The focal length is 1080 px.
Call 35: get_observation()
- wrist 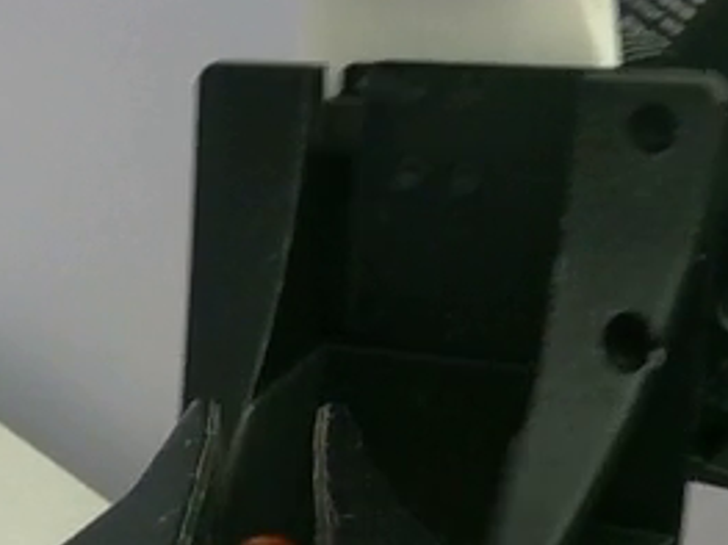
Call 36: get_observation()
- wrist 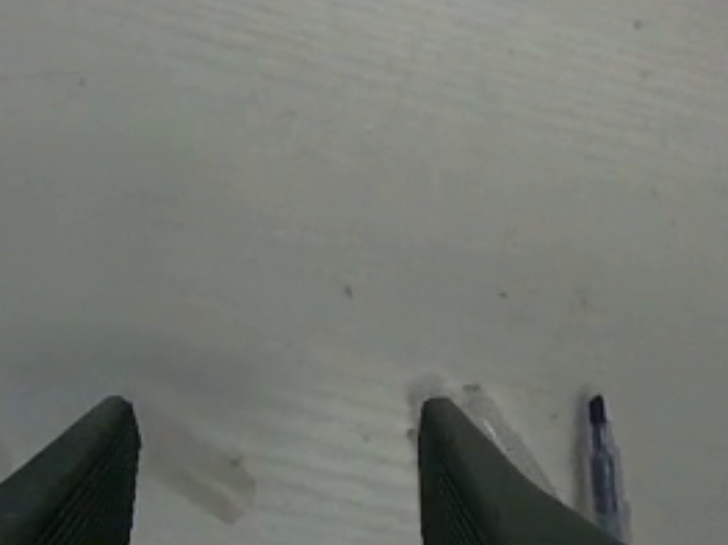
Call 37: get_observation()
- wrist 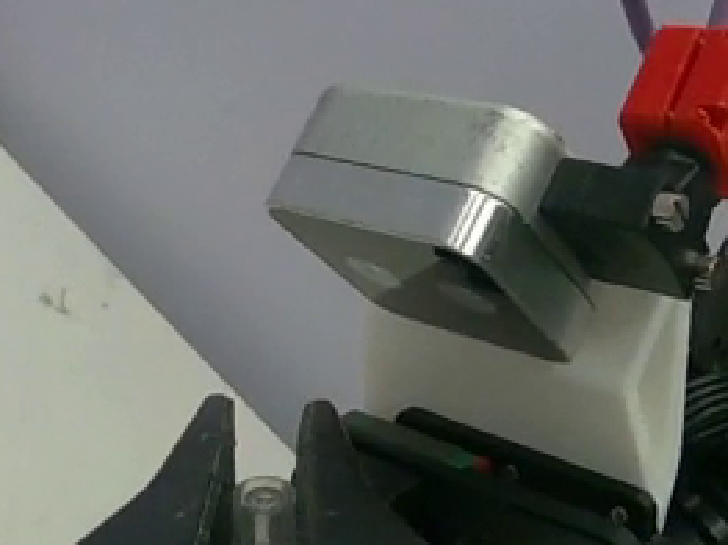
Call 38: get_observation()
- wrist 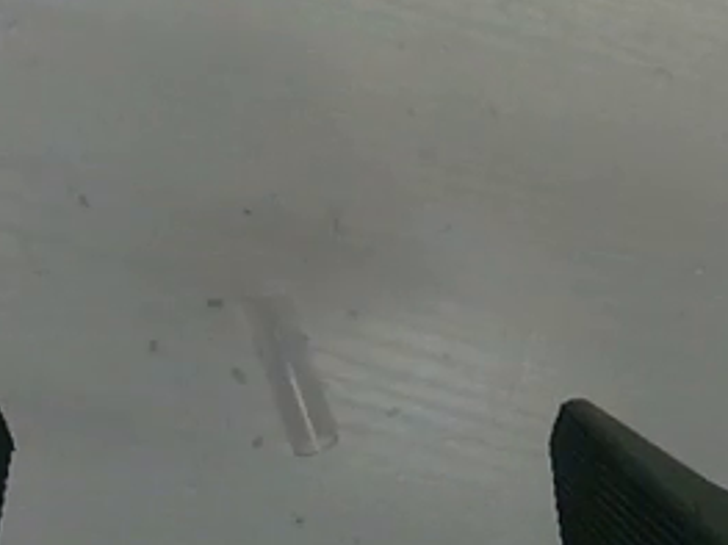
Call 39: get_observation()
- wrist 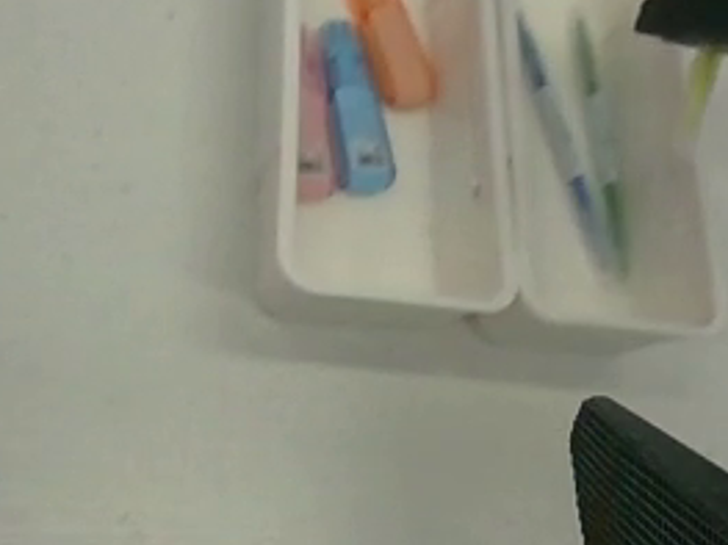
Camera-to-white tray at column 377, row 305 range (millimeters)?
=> 418
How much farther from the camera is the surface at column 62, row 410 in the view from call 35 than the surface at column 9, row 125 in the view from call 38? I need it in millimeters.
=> 565
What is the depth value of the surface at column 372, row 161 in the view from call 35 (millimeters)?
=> 188
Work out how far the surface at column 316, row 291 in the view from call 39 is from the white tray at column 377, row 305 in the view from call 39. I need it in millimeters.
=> 30
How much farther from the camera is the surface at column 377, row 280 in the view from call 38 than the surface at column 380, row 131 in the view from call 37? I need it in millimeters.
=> 69
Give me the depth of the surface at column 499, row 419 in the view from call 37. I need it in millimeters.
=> 178
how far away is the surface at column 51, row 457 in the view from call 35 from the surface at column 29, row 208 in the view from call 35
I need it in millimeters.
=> 186
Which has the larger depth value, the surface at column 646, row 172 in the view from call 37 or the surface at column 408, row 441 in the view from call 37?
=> surface at column 408, row 441 in the view from call 37
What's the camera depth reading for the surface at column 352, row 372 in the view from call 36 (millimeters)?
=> 214
